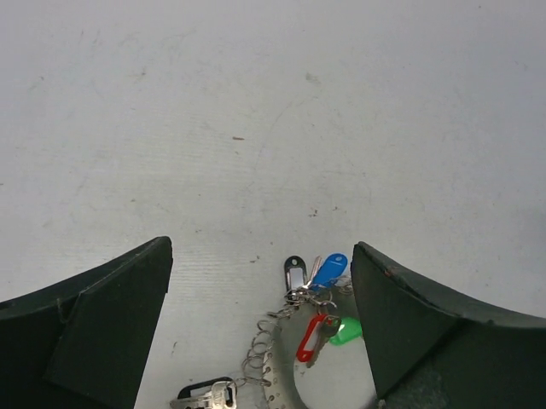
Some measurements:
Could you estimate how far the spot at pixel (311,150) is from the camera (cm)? 37.4 cm.
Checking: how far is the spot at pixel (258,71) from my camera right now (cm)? 39.3 cm.
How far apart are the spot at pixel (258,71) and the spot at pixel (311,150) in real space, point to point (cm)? 11.6 cm.
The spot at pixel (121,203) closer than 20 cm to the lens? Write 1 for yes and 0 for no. 0
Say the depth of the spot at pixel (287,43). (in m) 0.418 m.
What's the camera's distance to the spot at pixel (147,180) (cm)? 32.0 cm.
